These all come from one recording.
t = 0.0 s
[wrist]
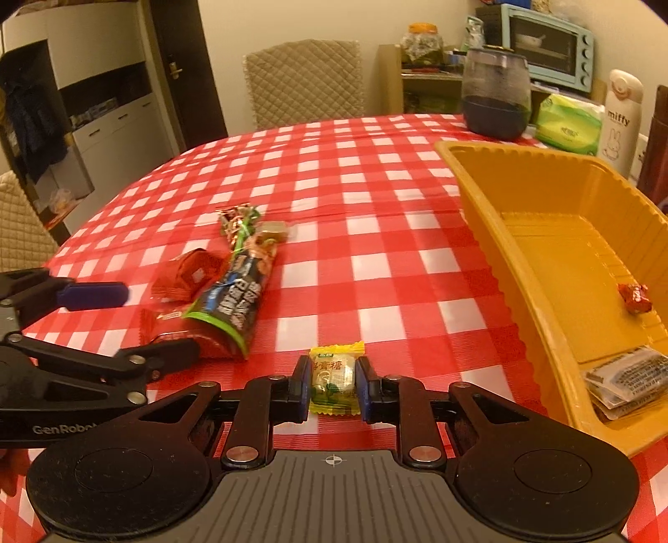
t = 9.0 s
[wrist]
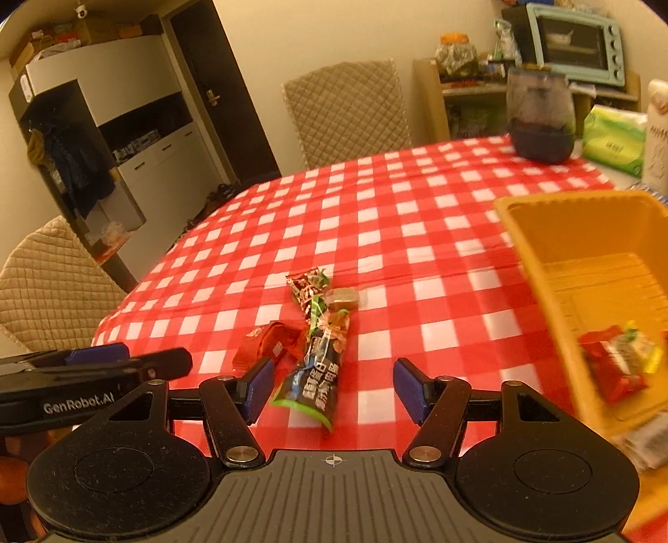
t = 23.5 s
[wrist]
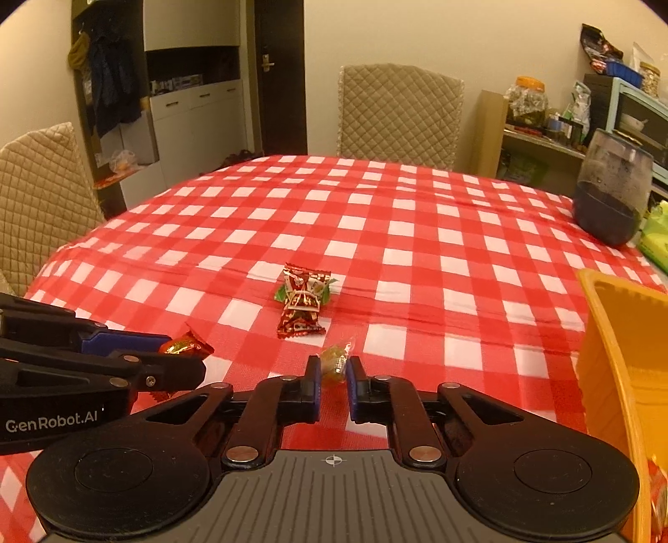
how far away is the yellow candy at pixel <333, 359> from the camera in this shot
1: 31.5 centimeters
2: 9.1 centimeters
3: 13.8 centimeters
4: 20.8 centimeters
3
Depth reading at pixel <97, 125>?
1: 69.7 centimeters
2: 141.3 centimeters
2
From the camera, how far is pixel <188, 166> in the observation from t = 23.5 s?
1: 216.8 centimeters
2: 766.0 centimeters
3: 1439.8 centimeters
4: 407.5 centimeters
1
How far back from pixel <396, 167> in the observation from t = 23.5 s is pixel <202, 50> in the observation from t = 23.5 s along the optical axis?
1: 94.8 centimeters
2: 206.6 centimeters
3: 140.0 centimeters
3
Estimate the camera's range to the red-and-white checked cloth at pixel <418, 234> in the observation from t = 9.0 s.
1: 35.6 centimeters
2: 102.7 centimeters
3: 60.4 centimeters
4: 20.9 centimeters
1
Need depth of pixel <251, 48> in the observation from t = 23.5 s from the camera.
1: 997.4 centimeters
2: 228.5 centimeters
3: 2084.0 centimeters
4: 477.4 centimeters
2
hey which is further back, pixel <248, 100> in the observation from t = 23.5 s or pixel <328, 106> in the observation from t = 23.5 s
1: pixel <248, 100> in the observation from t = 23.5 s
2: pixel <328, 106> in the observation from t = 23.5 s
1
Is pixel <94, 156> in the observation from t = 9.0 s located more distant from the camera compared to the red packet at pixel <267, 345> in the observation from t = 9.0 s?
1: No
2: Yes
2
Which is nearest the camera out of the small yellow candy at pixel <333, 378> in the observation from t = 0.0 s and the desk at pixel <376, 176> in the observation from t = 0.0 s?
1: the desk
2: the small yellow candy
2
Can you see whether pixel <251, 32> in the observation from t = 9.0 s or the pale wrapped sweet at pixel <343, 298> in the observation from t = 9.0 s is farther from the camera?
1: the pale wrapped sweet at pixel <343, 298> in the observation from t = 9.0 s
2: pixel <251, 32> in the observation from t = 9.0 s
2
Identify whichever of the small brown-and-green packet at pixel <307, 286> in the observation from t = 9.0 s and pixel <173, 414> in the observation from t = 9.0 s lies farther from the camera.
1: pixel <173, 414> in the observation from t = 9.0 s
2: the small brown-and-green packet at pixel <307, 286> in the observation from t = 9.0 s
2
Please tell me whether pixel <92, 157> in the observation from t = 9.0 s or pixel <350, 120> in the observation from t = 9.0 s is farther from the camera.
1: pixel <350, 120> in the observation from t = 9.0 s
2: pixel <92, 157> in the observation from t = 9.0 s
2
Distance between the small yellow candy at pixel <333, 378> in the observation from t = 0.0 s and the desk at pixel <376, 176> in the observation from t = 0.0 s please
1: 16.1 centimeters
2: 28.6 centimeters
2
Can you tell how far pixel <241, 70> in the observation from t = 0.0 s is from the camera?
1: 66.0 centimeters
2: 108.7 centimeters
2
